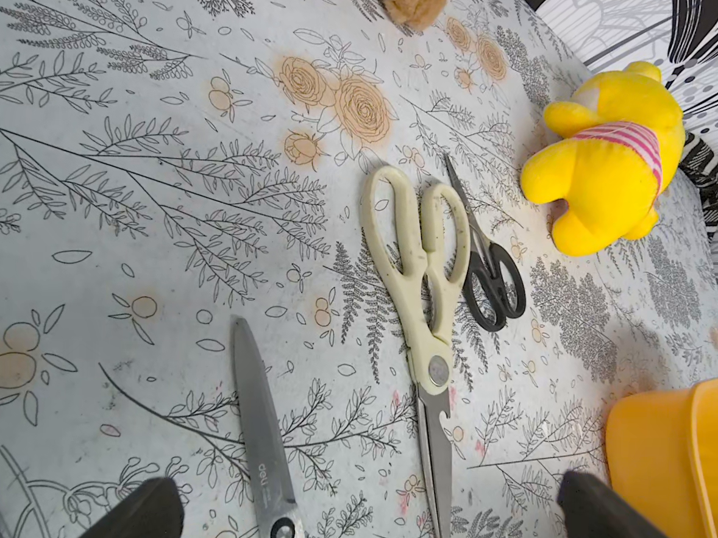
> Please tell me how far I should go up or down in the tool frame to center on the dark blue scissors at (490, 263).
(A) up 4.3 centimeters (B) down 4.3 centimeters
(B) down 4.3 centimeters
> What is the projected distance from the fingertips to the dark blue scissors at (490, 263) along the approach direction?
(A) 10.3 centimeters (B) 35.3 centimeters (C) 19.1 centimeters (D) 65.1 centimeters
(C) 19.1 centimeters
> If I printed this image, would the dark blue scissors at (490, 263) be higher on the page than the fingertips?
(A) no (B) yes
(B) yes
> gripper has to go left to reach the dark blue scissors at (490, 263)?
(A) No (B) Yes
(A) No
